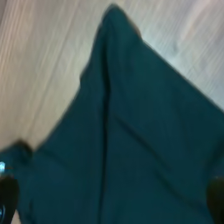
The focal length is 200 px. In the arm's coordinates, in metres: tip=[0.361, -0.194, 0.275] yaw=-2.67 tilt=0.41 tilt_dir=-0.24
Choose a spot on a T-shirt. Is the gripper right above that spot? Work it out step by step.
T-shirt: at (145, 137)
Where the gripper would land: (162, 106)
Offset right in the picture: about -0.030 m
Offset up in the picture: about -0.060 m
Picture right, in the arm's axes = (cos(yaw), sin(yaw)) = (cos(-2.67), sin(-2.67)) = (-0.891, -0.454)
Picture up, in the arm's axes = (-sin(yaw), cos(yaw)) = (0.454, -0.891)
Move = offset right * picture right + offset up * picture up = -0.030 * (-0.891, -0.454) + (-0.060) * (0.454, -0.891) = (-0.001, 0.067) m
New position = tip + move = (0.361, -0.194) + (-0.001, 0.067) = (0.360, -0.127) m
Length of the move = sqrt((-0.001)^2 + 0.067^2) = 0.067 m
Lined up (within 0.02 m)? 0.067 >= 0.02, so no
